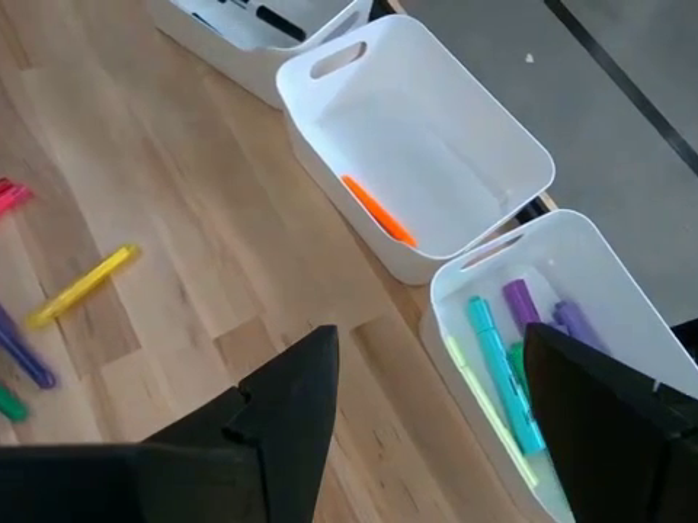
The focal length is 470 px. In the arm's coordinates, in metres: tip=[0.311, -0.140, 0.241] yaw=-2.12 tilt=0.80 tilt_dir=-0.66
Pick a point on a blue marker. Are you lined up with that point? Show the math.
Blue marker: at (511, 394)
Where the gripper would land if lowered straight down: (367, 436)
Offset right in the image ≈ 0.104 m
Offset up in the image ≈ 0.028 m
Image right, in the arm's axes = (cos(yaw), sin(yaw)) = (cos(-2.12), sin(-2.12)) = (-0.522, -0.853)
Image up, in the arm's axes = (-sin(yaw), cos(yaw)) = (0.853, -0.522)
Move = offset right × image right + offset up × image up = 0.104 × (-0.522, -0.853) + 0.028 × (0.853, -0.522) = (-0.030, -0.103) m
Goal = tip + move = (0.311, -0.140) + (-0.030, -0.103) = (0.281, -0.243) m
Distance to move = √((-0.030)² + (-0.103)²) = 0.107 m
Lined up (within 0.02 m)? 0.107 ≥ 0.02, so no
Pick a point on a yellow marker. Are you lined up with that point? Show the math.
Yellow marker: at (71, 295)
Where the gripper would land if lowered straight down: (367, 436)
Offset right in the image ≈ -0.215 m
Offset up in the image ≈ 0.090 m
Image right, in the arm's axes = (cos(yaw), sin(yaw)) = (cos(-2.12), sin(-2.12)) = (-0.522, -0.853)
Image up, in the arm's axes = (-sin(yaw), cos(yaw)) = (0.853, -0.522)
Move = offset right × image right + offset up × image up = -0.215 × (-0.522, -0.853) + 0.090 × (0.853, -0.522) = (0.189, 0.136) m
Goal = tip + move = (0.311, -0.140) + (0.189, 0.136) = (0.500, -0.004) m
Distance to move = √(0.189² + 0.136²) = 0.233 m
Lined up (within 0.02 m)? 0.233 ≥ 0.02, so no
